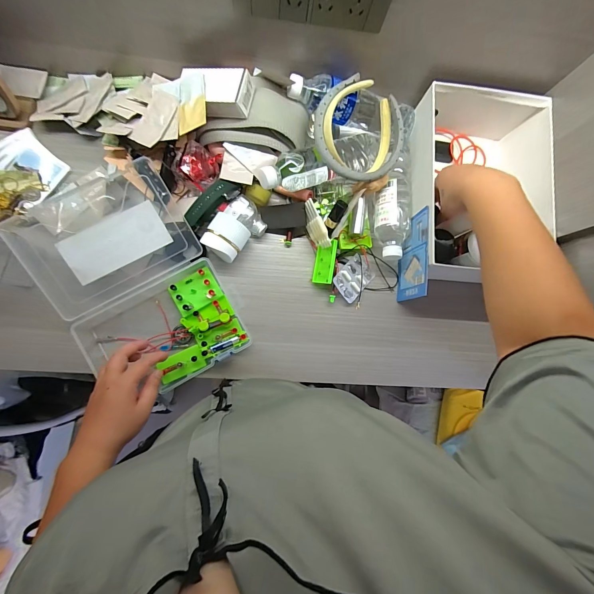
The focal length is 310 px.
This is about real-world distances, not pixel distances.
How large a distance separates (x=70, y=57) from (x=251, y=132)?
34.2 centimetres

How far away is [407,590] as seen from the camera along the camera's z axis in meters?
0.151

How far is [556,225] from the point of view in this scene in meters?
0.482

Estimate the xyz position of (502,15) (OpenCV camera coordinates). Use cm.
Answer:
(31.1, -42.6, 47.0)

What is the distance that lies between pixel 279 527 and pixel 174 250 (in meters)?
0.425

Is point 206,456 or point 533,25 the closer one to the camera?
point 206,456

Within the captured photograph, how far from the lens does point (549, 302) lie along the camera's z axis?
284mm

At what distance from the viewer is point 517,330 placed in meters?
0.308

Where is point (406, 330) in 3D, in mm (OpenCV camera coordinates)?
(194, 59, 550)

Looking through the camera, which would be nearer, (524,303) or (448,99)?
(524,303)

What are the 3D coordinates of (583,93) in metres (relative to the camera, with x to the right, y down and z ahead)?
(0.418, -0.298, 0.455)

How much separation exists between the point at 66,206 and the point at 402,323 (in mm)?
602

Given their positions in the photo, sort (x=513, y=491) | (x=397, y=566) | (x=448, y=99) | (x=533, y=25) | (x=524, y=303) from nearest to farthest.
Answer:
(x=397, y=566), (x=513, y=491), (x=524, y=303), (x=533, y=25), (x=448, y=99)

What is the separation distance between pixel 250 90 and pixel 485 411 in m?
0.504

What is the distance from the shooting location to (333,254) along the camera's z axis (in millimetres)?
518

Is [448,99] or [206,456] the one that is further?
[448,99]

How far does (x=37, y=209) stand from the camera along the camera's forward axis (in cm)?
49.1

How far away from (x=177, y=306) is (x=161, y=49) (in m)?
0.419

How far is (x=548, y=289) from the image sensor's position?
11.38 inches

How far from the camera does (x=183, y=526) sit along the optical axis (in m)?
0.208

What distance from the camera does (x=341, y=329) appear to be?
55.1cm

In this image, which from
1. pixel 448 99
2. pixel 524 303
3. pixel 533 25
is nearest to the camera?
pixel 524 303

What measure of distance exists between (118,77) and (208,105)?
205 mm
